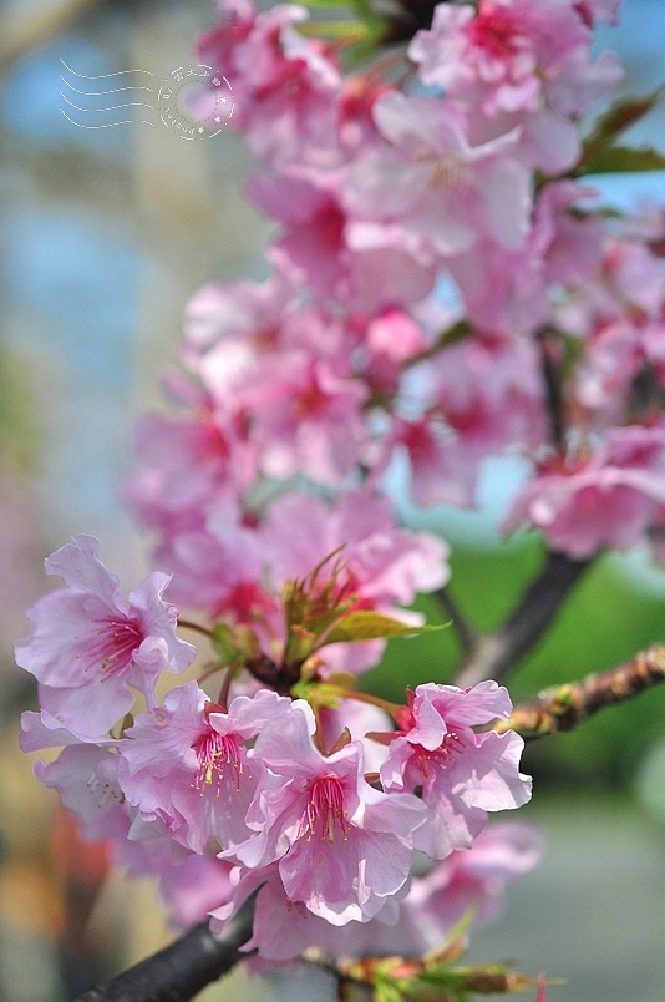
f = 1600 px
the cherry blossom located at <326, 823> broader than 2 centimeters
Yes
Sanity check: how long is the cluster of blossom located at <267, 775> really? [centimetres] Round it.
9
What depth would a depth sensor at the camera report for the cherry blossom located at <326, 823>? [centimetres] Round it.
26
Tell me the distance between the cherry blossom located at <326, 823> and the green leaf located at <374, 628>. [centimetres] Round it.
4
